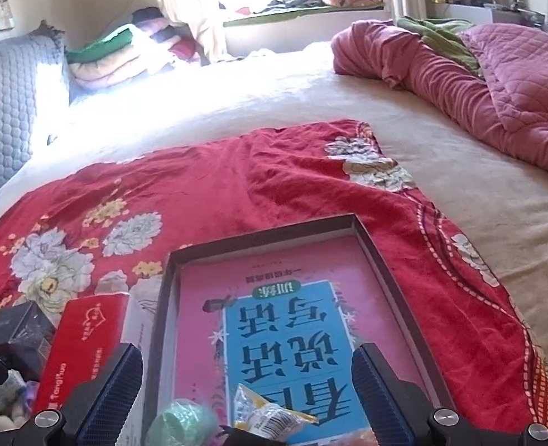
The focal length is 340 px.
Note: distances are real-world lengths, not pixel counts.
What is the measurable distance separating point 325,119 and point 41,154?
1061mm

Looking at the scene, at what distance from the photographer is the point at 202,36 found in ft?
7.694

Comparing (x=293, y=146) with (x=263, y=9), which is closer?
(x=293, y=146)

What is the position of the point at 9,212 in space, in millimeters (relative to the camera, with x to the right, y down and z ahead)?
(-619, -41, 641)

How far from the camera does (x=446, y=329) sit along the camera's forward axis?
27.8 cm

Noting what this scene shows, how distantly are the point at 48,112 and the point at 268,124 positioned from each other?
1.214m

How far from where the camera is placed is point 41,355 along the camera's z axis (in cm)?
30.3

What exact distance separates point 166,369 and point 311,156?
1.371 ft

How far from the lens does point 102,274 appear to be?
42.2 cm

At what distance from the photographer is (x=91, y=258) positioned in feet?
1.537

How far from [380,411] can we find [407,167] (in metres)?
0.514

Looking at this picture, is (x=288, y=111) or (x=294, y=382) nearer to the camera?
(x=294, y=382)

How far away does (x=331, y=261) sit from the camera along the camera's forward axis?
1.231ft

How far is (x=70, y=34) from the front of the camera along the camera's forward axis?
200.6 cm

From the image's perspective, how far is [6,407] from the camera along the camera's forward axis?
0.211 m

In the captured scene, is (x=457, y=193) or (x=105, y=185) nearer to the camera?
(x=457, y=193)

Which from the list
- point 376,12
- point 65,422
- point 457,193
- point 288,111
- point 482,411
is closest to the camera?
point 65,422

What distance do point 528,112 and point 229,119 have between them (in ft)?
2.306

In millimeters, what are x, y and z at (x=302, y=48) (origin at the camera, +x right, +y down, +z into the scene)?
(264, -1502, 2693)

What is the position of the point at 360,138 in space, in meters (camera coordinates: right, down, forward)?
(0.166, -0.162, 0.636)

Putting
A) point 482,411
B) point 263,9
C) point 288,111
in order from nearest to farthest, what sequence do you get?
point 482,411 < point 288,111 < point 263,9

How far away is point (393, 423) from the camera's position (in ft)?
0.256

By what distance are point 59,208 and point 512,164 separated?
88.9cm
